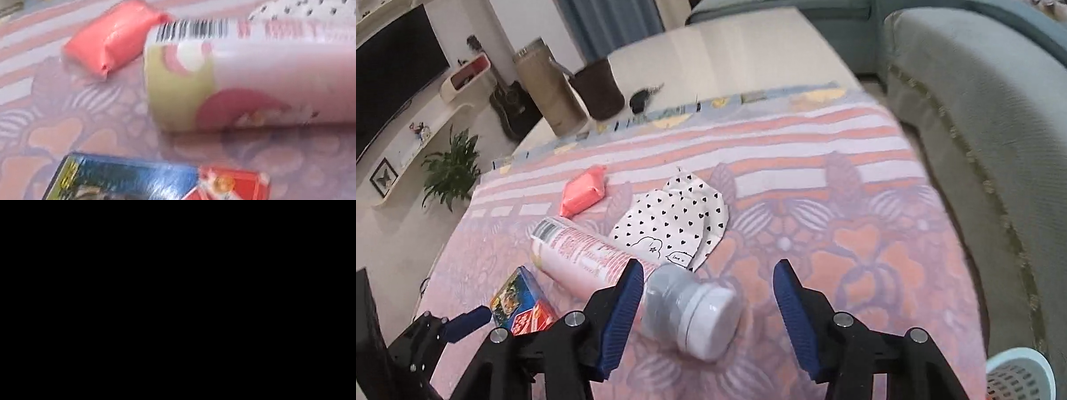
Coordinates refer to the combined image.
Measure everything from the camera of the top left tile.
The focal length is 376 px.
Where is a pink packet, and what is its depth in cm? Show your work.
Pixel: (113, 36)
Edge pixels: (79, 65), (156, 8)
Size in the image = sqrt((156 - 79)^2 + (65 - 8)^2) = 96 px
Actual size: about 6.0 cm
Distance from the camera = focal length * actual size / size in the image = 376 * 6.0 / 96 = 23.5 cm
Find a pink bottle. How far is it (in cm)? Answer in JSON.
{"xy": [293, 76], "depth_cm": 14.2}
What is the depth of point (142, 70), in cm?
22.1
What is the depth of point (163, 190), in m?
0.14
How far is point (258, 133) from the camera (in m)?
0.17
